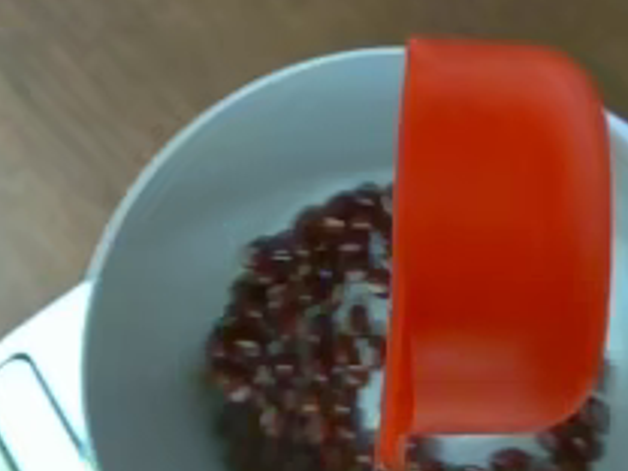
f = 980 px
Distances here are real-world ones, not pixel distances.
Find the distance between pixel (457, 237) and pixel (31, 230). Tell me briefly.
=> It's about 224 millimeters.
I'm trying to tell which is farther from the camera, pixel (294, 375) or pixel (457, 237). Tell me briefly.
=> That would be pixel (294, 375).
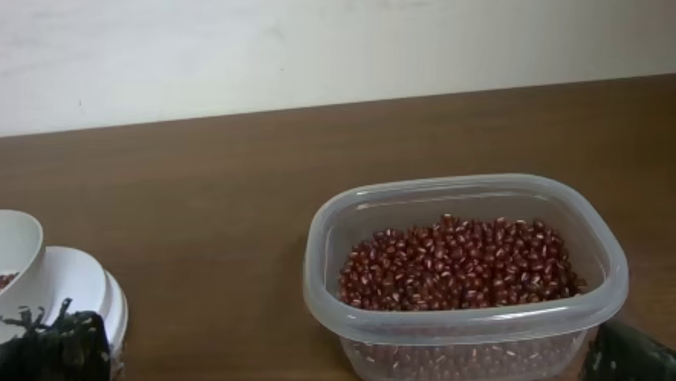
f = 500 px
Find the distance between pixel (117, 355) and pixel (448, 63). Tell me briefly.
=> It's about 464 millimeters.
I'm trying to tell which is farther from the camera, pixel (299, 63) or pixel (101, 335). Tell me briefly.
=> That would be pixel (299, 63).
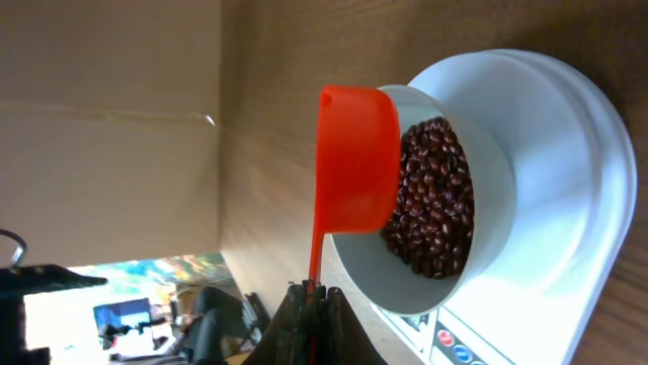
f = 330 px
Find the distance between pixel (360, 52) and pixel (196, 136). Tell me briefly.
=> It's about 682 millimeters.
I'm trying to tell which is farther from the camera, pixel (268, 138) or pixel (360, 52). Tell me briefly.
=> That would be pixel (268, 138).
